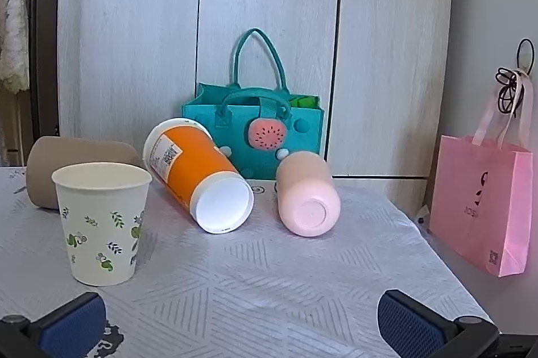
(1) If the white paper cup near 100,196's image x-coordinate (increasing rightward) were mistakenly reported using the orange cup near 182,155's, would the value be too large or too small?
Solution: Too large
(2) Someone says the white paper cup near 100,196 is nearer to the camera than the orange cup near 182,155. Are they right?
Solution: Yes
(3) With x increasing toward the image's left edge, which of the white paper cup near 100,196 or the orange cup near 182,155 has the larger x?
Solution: The white paper cup
